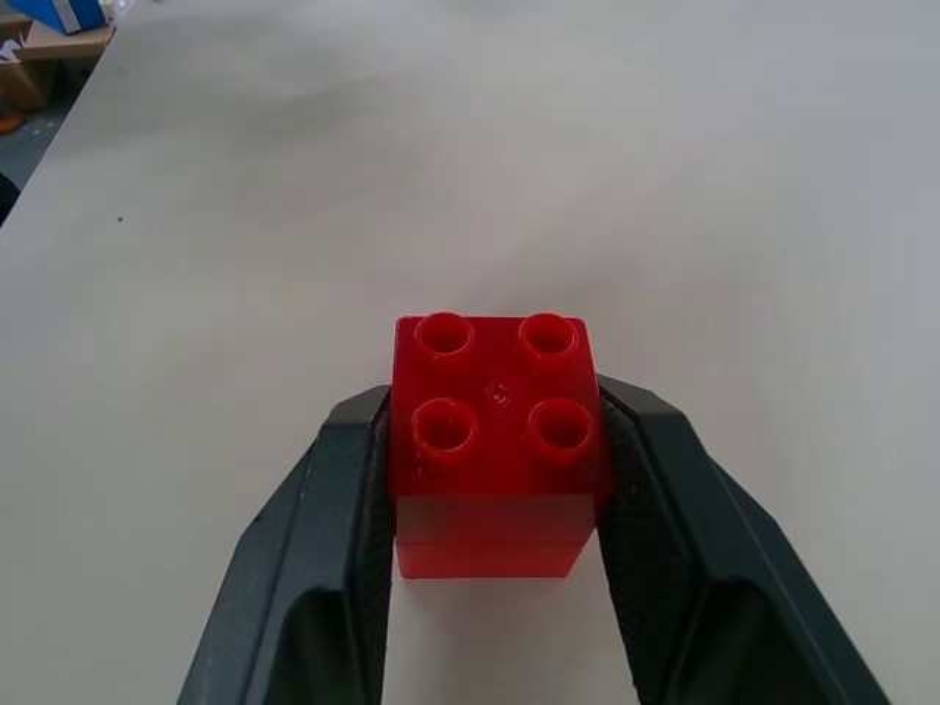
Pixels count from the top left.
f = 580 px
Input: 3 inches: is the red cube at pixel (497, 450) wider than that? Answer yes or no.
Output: No.
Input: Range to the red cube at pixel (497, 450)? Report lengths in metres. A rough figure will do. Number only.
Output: 0.08
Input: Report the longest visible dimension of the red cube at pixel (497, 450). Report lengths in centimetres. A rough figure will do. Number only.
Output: 4
